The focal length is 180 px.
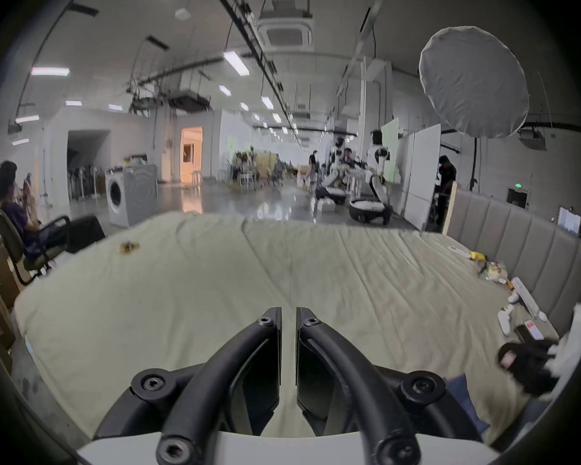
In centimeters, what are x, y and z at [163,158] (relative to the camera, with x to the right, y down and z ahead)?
(-491.5, -283.7, 570.1)

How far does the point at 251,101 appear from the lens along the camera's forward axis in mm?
6208

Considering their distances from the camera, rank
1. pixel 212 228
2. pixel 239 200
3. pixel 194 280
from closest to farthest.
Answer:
pixel 194 280 < pixel 212 228 < pixel 239 200

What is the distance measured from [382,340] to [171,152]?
326.51 inches

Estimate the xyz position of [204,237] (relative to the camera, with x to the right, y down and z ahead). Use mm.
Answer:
(-364, 23, 728)

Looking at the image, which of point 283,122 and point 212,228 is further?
point 283,122

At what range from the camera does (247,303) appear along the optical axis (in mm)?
404

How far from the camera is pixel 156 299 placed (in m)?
0.359

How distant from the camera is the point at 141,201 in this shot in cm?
190.7

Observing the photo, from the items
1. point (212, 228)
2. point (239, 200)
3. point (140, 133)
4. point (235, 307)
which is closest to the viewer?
point (235, 307)

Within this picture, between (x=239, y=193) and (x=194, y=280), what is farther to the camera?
(x=239, y=193)

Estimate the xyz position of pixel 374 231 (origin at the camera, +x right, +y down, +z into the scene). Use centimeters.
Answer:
(48.1, -0.6, 99.3)

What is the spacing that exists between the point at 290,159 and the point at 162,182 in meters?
5.124

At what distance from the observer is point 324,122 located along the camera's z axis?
264.10 inches

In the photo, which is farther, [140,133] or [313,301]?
[140,133]

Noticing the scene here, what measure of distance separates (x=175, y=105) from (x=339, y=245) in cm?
768.4

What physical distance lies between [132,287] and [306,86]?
814.4 cm

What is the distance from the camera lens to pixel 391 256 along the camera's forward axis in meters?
0.699

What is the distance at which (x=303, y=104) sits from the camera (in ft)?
21.394

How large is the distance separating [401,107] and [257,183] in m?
5.977

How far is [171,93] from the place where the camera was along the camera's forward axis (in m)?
4.423

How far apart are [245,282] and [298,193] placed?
492.9 cm

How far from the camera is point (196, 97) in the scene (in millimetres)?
4886
